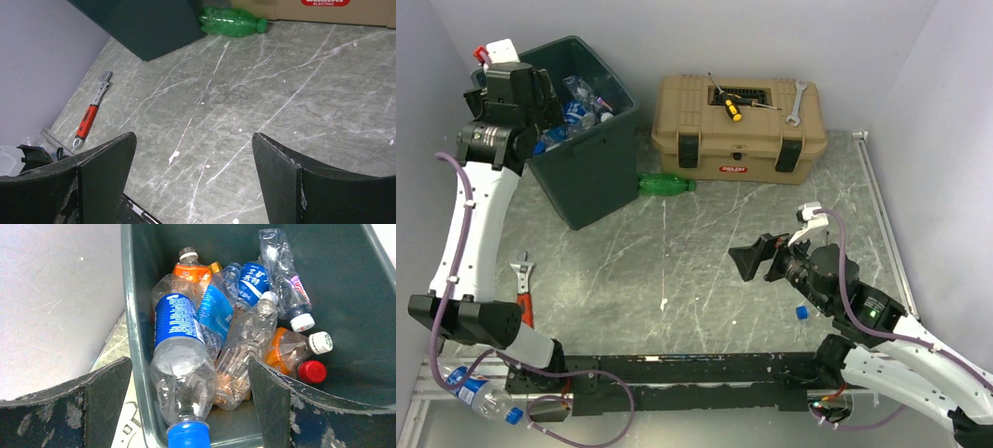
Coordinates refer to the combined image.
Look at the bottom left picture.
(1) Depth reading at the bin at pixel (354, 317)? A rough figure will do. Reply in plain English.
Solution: From the lens, the bin at pixel (354, 317) is about 10 inches away.
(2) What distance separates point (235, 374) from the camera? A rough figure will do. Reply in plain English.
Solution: Point (235, 374) appears at a camera distance of 11 inches.
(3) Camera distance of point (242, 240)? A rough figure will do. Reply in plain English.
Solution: Measured from the camera, point (242, 240) is 14 inches away.
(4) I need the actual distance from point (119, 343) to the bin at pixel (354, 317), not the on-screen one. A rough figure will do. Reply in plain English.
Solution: The real-world distance between point (119, 343) and the bin at pixel (354, 317) is approximately 20 inches.
